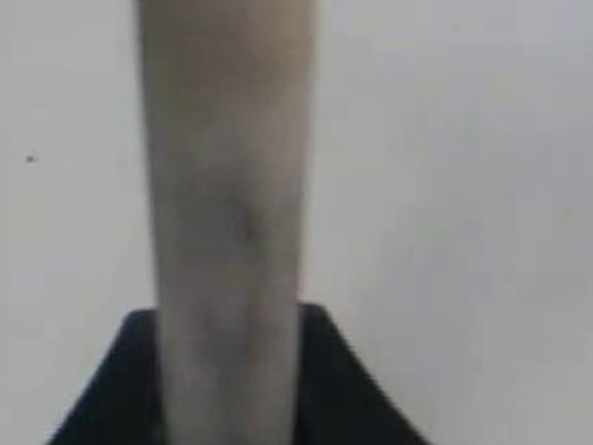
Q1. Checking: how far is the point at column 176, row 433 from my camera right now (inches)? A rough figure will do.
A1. About 3 in

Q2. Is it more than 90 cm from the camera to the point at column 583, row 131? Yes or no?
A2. No

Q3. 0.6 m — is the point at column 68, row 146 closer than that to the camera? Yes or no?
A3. Yes

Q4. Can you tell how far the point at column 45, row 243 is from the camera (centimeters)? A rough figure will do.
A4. About 35 cm

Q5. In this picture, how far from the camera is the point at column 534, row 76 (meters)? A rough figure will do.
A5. About 0.45 m

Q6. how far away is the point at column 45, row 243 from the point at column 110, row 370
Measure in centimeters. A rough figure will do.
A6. About 25 cm

